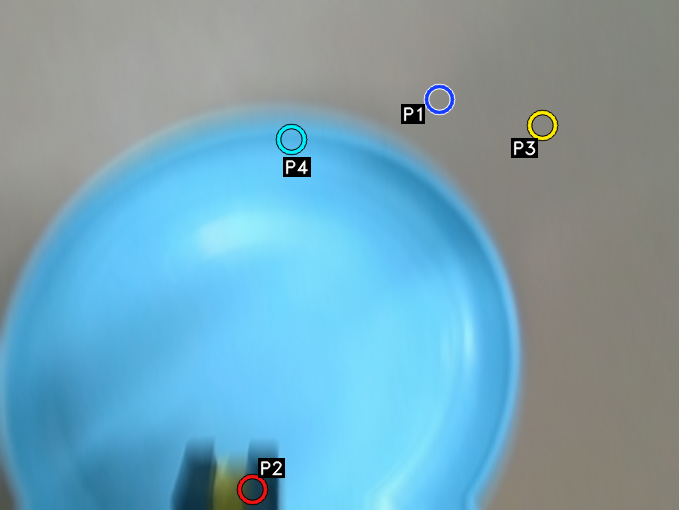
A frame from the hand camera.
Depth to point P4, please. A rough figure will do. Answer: About 23 cm
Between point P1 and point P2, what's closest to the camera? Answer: Point P2
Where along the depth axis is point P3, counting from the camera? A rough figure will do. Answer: About 28 cm
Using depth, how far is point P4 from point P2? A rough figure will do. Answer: About 13 cm
